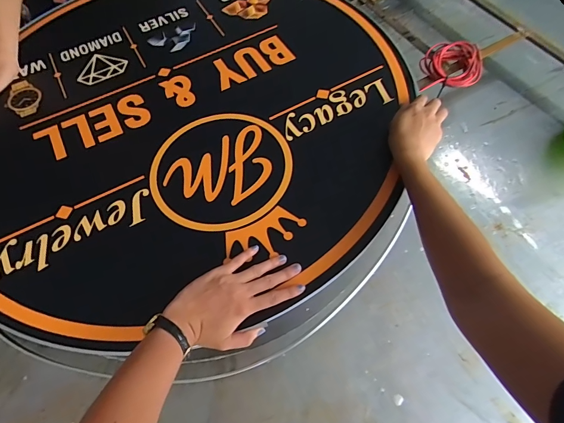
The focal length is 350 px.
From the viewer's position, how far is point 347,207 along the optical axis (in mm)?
582

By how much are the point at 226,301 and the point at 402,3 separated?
3.712 feet

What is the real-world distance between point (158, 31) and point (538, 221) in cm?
88.5

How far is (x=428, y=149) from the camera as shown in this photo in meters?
0.553

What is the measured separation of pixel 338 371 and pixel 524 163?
24.71 inches

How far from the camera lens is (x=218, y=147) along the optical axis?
605 millimetres

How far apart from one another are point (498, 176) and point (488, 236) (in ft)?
0.508

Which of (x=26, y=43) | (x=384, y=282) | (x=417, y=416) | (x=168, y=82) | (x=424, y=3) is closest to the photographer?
(x=417, y=416)

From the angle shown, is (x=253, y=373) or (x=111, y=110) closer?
(x=253, y=373)

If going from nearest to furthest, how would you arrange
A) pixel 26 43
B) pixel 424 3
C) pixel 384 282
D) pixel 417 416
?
pixel 417 416 → pixel 384 282 → pixel 26 43 → pixel 424 3

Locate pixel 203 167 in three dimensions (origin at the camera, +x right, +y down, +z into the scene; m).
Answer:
(-0.133, -0.074, 0.587)

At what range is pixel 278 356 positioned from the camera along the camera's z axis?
1.901 ft

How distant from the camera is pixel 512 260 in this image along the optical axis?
0.662 metres

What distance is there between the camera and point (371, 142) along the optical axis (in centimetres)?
59.7

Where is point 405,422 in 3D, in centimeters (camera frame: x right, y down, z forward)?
(18.7, 31.9, 52.9)

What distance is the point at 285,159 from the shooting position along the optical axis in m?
0.592

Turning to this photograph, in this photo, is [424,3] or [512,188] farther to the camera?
[424,3]

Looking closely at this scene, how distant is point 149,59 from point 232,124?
271 mm

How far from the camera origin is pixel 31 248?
0.526 metres

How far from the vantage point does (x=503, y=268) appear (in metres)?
0.359

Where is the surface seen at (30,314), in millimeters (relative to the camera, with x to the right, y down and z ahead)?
(-351, 144, 486)

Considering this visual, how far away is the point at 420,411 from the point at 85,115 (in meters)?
0.771
